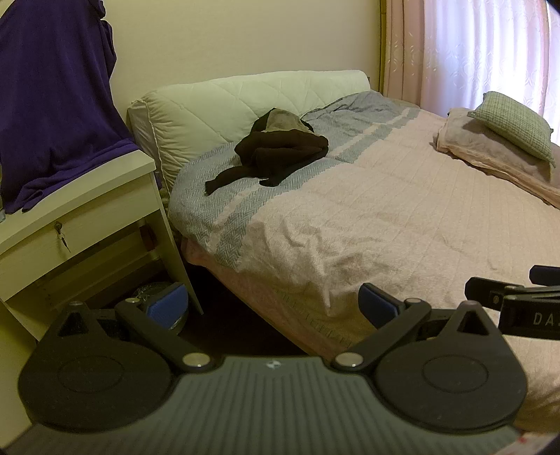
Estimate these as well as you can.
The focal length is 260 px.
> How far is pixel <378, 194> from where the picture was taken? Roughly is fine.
25 inches
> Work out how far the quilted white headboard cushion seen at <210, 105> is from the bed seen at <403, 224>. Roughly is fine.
29 inches
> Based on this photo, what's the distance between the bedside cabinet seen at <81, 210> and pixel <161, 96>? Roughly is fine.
19 inches
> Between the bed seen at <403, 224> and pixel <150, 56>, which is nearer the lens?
the bed seen at <403, 224>
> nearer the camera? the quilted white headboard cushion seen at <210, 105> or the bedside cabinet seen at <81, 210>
the bedside cabinet
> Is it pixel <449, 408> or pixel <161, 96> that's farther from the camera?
pixel <161, 96>
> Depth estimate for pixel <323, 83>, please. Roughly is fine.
46 inches
